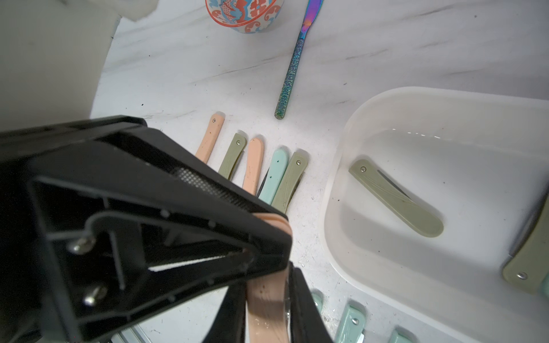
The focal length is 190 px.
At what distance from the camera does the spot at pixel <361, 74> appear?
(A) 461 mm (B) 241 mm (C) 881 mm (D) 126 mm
(B) 241 mm
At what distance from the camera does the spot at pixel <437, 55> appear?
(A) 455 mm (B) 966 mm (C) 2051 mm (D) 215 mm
(D) 215 mm
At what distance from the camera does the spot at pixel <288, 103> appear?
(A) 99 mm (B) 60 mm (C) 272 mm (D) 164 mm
(C) 272 mm
